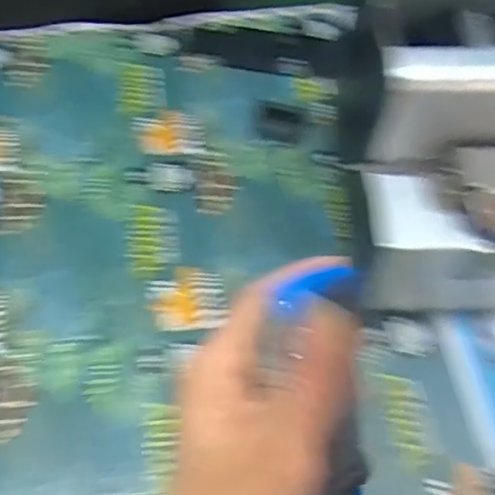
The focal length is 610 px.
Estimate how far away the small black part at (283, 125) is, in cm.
48.2
